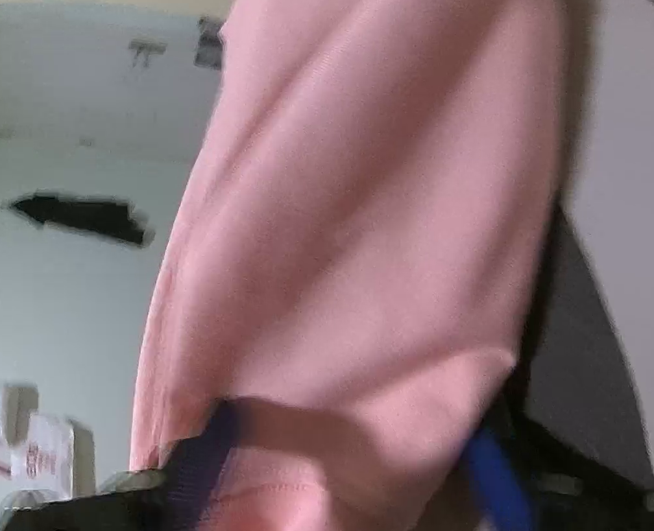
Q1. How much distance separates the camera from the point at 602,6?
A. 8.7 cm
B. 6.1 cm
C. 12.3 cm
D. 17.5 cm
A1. A

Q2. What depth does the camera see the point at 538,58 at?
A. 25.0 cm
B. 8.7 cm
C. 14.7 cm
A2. B

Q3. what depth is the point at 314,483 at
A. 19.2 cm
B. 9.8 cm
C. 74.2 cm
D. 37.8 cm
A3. B

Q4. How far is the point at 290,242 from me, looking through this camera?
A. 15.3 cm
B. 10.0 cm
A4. B

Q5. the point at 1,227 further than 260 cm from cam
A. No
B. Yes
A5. A

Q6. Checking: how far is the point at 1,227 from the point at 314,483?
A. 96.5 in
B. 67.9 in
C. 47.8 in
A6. A

